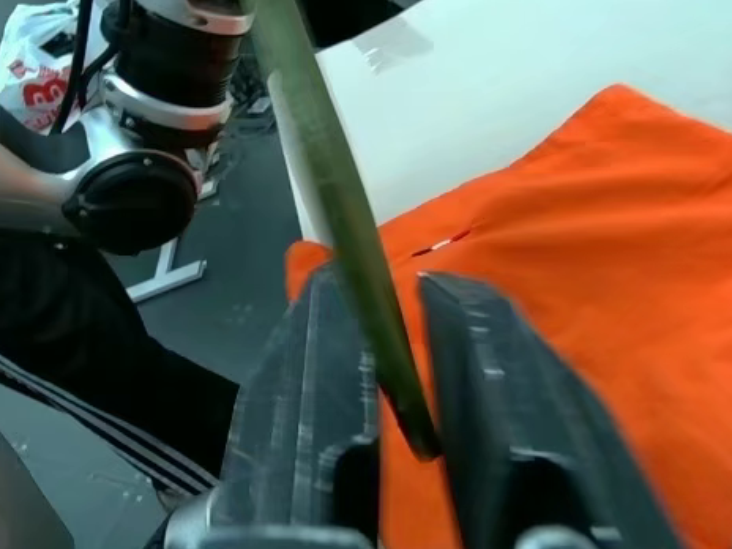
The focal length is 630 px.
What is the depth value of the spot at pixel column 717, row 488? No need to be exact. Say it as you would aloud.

twenty-three centimetres

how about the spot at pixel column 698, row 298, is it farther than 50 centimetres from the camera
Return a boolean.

false

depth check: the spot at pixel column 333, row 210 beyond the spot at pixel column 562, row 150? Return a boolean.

false

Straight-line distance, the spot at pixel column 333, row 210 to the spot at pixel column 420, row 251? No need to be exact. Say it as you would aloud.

thirty centimetres

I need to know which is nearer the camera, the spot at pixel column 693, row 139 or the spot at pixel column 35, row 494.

the spot at pixel column 35, row 494

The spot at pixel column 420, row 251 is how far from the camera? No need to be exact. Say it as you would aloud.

thirty-seven centimetres

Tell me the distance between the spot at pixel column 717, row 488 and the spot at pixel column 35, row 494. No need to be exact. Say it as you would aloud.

twenty-eight centimetres

